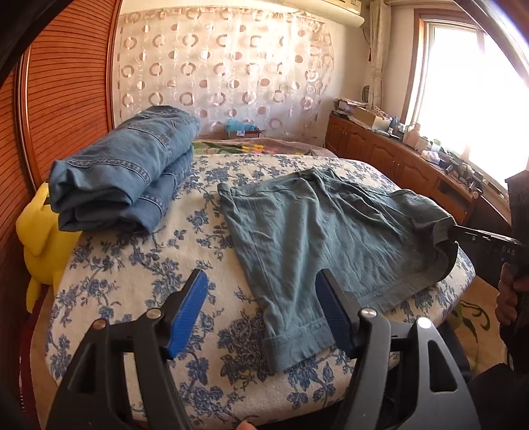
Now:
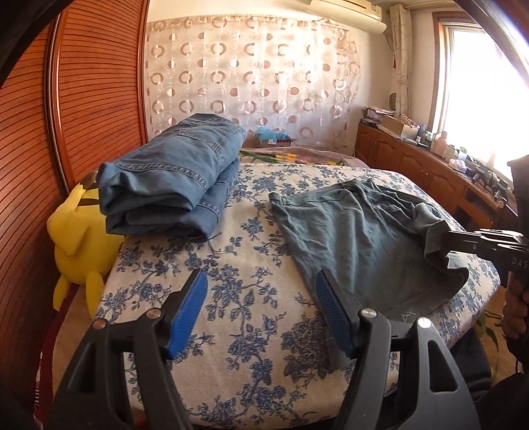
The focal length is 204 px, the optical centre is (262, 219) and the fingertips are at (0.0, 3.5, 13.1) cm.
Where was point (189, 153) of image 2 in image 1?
[134, 146]
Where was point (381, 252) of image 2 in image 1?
[336, 243]
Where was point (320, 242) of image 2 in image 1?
[266, 233]
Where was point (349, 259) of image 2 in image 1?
[296, 251]
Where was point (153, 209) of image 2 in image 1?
[97, 204]
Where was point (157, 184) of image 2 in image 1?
[100, 179]
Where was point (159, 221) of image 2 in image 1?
[104, 216]
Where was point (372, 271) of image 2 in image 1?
[323, 263]
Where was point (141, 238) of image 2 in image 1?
[93, 234]
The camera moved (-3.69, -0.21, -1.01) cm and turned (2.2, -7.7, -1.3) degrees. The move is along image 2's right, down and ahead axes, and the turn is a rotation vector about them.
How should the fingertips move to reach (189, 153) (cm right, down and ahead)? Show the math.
Same point in image 1: (134, 146)
Lens distortion: too large to triangulate
Estimated depth ≈ 24.8 cm
Right of the camera ≈ -9.7 cm
Down from the camera ≈ -8.7 cm
Offset = (right, down, depth) − fingertips = (-9.7, -8.7, 24.8) − (0.0, 3.5, 13.1) = (-9.7, -12.2, 11.7) cm
Between the fingers? no
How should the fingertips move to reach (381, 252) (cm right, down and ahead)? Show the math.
Same point in image 1: (336, 243)
Lens distortion: too large to triangulate
Estimated depth ≈ 23.5 cm
Right of the camera ≈ 15.8 cm
Down from the camera ≈ 4.3 cm
Offset = (right, down, depth) − fingertips = (15.8, 4.3, 23.5) − (0.0, 3.5, 13.1) = (15.8, 0.8, 10.4) cm
Between the fingers? no
